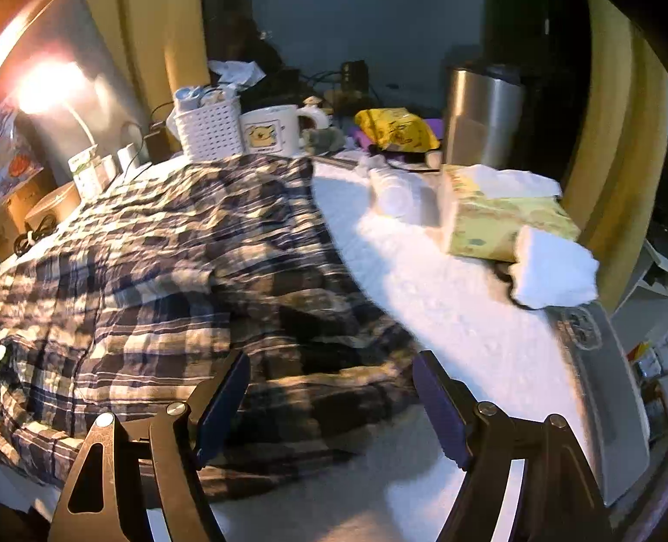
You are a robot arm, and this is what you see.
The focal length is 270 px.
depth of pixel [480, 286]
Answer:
Around 0.180 meters.
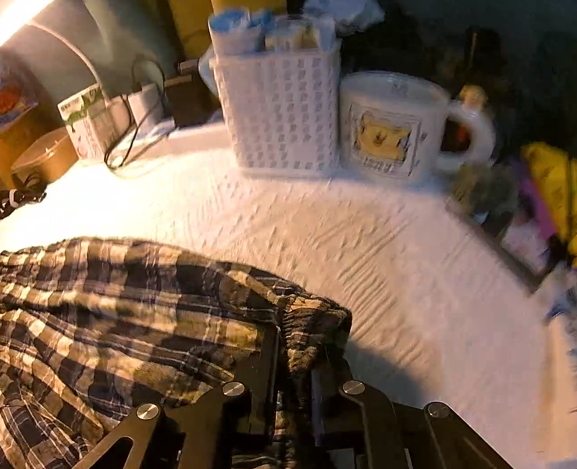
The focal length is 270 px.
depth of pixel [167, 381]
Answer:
Around 0.115 meters.
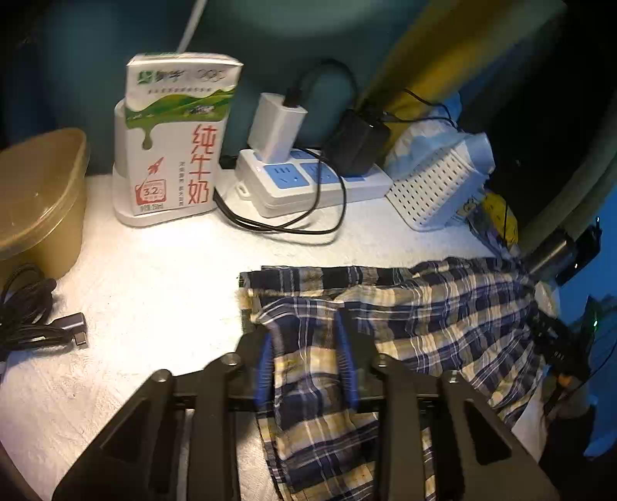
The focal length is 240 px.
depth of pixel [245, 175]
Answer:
Around 0.197 meters.
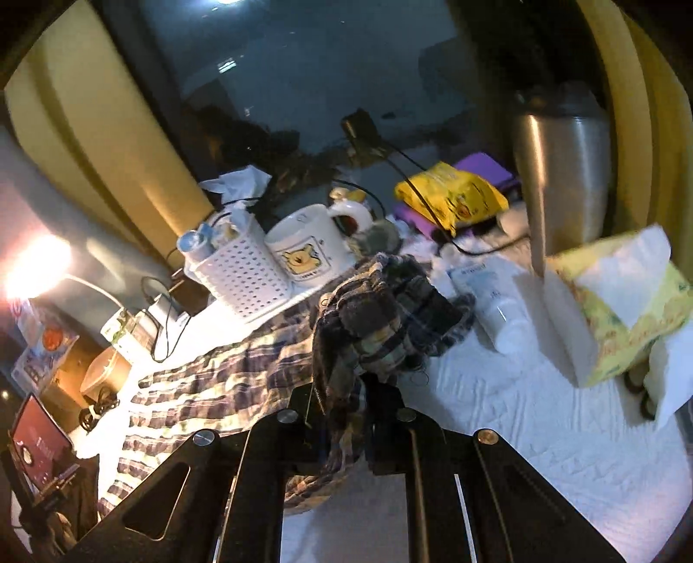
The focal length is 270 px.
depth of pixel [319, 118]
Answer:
Around 0.375 meters.
